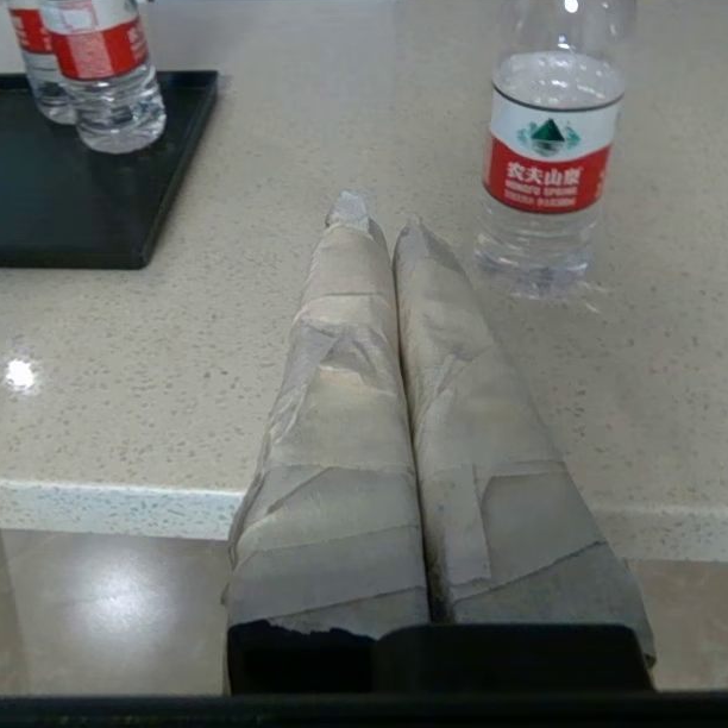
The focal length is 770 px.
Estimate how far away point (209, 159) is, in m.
0.545
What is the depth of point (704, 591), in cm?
117.3
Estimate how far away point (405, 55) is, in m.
0.647
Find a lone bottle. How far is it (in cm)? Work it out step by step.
Position in the image: (551, 98)
Edge pixels: (494, 72), (623, 93)
Apparent span = √((623 - 494)² + (93 - 72)²) = 131 px
Real span ≈ 5.8 cm
Depth = focal length × real span / apparent span = 770 × 5.8 / 131 = 34.1 cm
